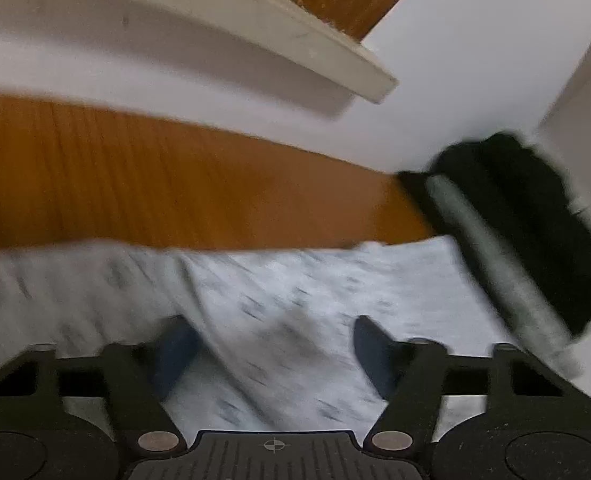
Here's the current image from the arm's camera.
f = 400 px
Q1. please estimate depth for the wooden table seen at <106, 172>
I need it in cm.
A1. Roughly 19.1 cm

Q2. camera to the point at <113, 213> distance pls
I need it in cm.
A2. Roughly 17.9 cm

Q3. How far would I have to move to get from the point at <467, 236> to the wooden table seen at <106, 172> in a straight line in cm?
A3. Roughly 45.3 cm

